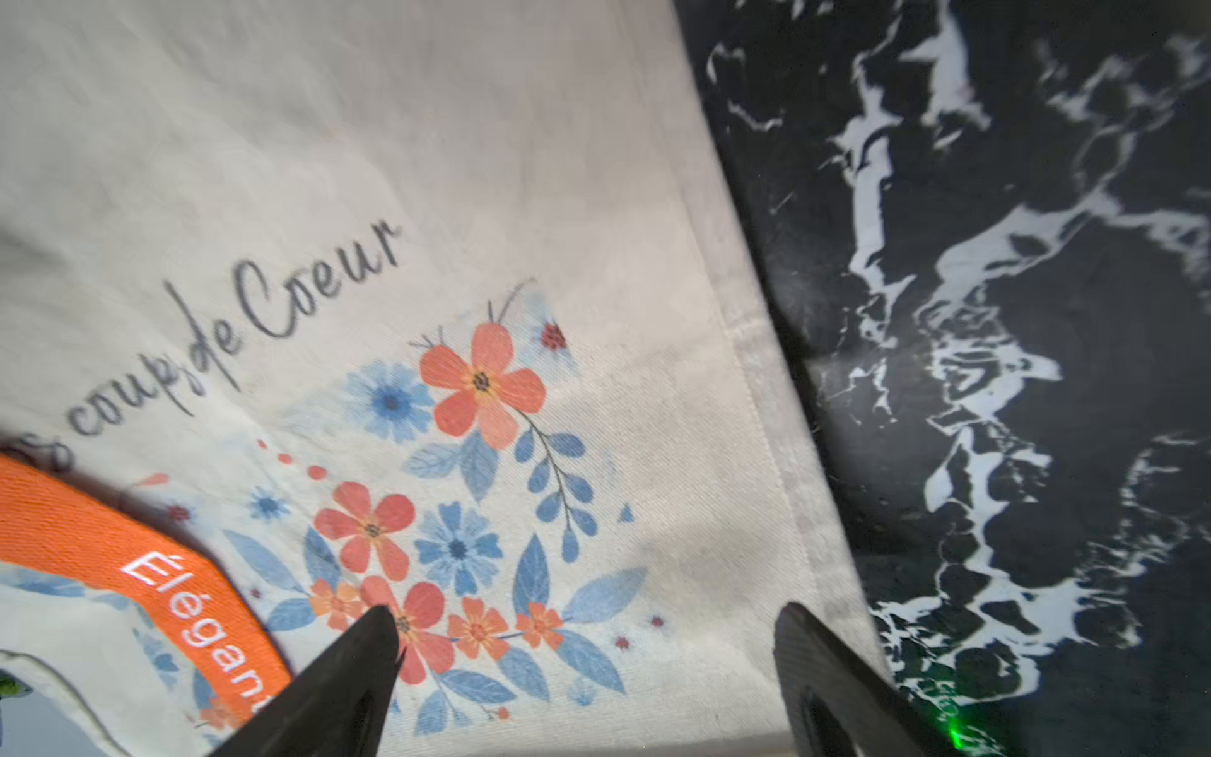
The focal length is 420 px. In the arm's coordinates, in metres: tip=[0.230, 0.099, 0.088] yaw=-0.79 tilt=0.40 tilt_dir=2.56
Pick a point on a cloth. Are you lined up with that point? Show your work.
Cloth: pixel (317, 200)
Going straight down, the gripper lands at: (655, 463)
Offset right in the image ≈ -0.106 m
Offset up in the image ≈ 0.070 m
Image right, in the arm's axes = (cos(yaw), sin(yaw)) = (cos(-0.79), sin(-0.79)) = (0.704, -0.710)
Image up, in the arm's axes = (-sin(yaw), cos(yaw)) = (0.710, 0.704)
Move = offset right × image right + offset up × image up = -0.106 × (0.704, -0.710) + 0.070 × (0.710, 0.704) = (-0.025, 0.125) m
Target = tip + move = (0.230, 0.099) + (-0.025, 0.125) = (0.205, 0.224) m
Distance to move = √((-0.025)² + 0.125²) = 0.127 m
Lined up (within 0.02 m)? 0.127 ≥ 0.02, so no
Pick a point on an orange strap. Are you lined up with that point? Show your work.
Orange strap: pixel (241, 668)
Going straight down, the gripper lands at: (655, 463)
Offset right in the image ≈ -0.165 m
Offset up in the image ≈ -0.112 m
Image right, in the arm's axes = (cos(yaw), sin(yaw)) = (cos(-0.79), sin(-0.79)) = (0.704, -0.710)
Image up, in the arm's axes = (-sin(yaw), cos(yaw)) = (0.710, 0.704)
Move = offset right × image right + offset up × image up = -0.165 × (0.704, -0.710) + (-0.112) × (0.710, 0.704) = (-0.196, 0.038) m
Target = tip + move = (0.230, 0.099) + (-0.196, 0.038) = (0.034, 0.137) m
Distance to move = √((-0.196)² + 0.038²) = 0.200 m
Lined up (within 0.02 m)? 0.200 ≥ 0.02, so no
